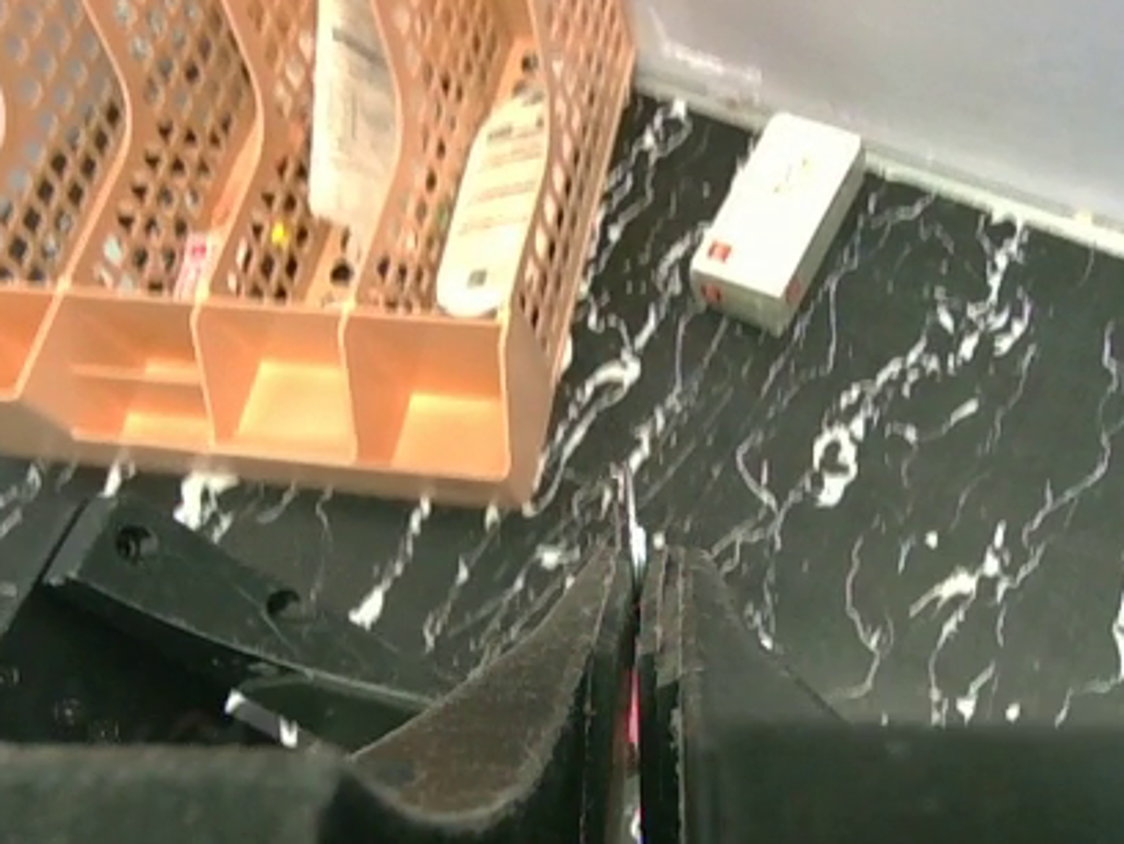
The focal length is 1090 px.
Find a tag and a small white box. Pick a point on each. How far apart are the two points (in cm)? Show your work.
Tag: at (355, 92), depth ≈ 60.7 cm
Small white box: at (759, 257), depth ≈ 57.4 cm
Gap across the image ≈ 24.7 cm
Depth gap = 60.7 - 57.4 = 3.3 cm
Total distance = √(gap across the image² + depth gap²) = √(24.7² + 3.3²) = 24.9 cm
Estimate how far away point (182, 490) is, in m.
0.60
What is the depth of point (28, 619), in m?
0.21
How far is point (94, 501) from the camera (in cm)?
22.3
